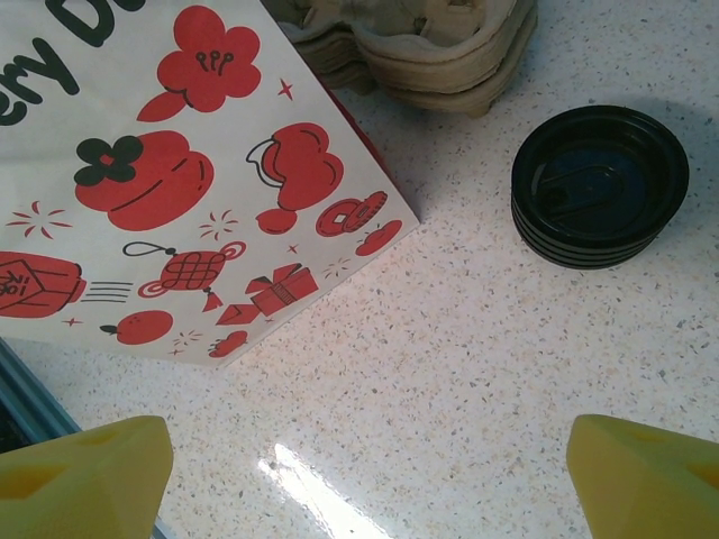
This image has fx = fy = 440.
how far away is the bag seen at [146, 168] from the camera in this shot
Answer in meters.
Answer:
Roughly 0.194 meters from the viewpoint.
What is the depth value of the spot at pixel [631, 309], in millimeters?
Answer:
Around 271 millimeters.
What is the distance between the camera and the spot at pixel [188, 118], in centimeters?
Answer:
18.3 centimeters or so.
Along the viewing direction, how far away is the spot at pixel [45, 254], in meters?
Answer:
Looks like 0.204 meters.
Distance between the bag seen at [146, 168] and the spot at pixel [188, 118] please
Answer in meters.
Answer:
Estimated: 0.031 meters.
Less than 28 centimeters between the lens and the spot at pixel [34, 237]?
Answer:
yes
